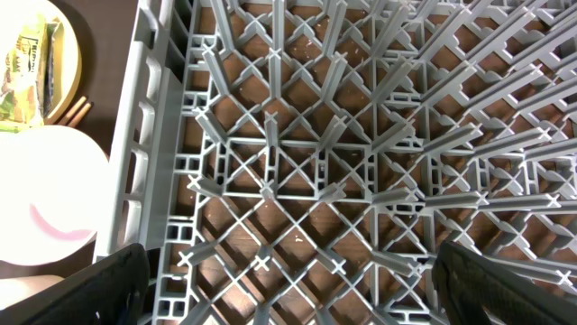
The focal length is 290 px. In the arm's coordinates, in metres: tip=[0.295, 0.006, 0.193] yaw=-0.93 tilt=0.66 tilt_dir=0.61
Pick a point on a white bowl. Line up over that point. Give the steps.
White bowl: pixel (45, 199)
Spot straight below the gripper: (281, 244)
Error right in the picture ≈ -0.233 m
Error up in the picture ≈ 0.040 m
Picture right, in the arm's axes = (cos(yaw), sin(yaw)) = (cos(-0.93), sin(-0.93)) = (0.598, -0.802)
Picture up, in the arm's axes = (-sin(yaw), cos(yaw)) = (0.802, 0.598)
Move = error right · picture right + error up · picture up = -0.233 · (0.598, -0.802) + 0.040 · (0.802, 0.598) = (-0.107, 0.211) m
Goal = tip + move = (0.295, 0.006) + (-0.107, 0.211) = (0.188, 0.217) m
Length of the move = √((-0.107)² + 0.211²) = 0.237 m
Lined up to begin with (within 0.02 m)? 0.237 ≥ 0.02, so no
